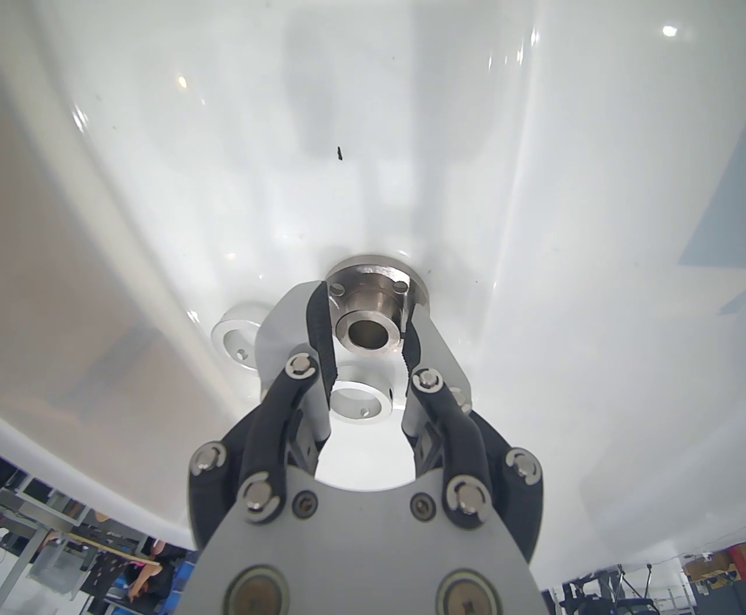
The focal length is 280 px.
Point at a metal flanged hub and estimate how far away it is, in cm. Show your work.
Position in the image: (374, 293)
Endpoints: (372, 256), (385, 353)
Size in pixels = sqrt((385 - 372)**2 + (353 - 256)**2) = 98 px
Actual size ~ 4.7 cm
Depth = focal length * actual size / size in pixels = 280 * 4.7 / 98 = 13.4 cm
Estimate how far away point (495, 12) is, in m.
0.07
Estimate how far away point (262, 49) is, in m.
0.09
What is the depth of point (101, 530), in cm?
276.0
